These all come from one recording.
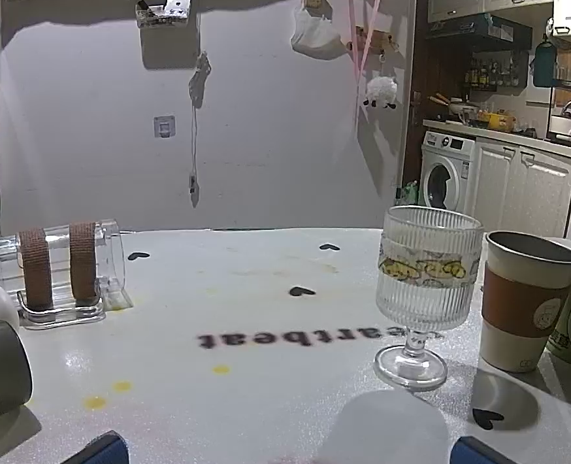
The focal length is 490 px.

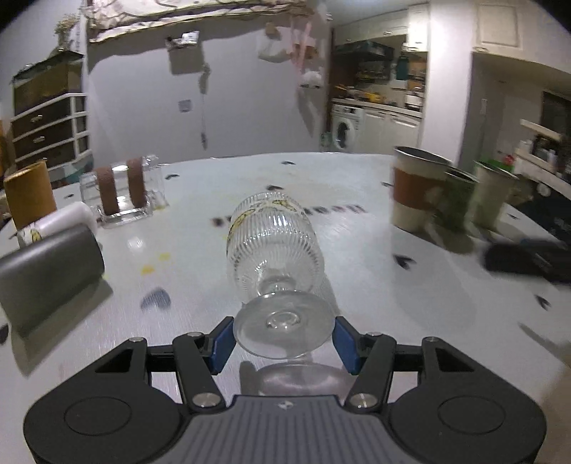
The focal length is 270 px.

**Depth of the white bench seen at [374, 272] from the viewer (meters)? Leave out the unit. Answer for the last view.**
0.26

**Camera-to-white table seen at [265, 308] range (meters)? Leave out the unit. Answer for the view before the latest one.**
0.46

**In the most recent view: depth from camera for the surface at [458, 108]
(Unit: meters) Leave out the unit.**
1.35

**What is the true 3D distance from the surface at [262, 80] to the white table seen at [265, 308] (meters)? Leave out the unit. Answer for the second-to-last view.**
0.95

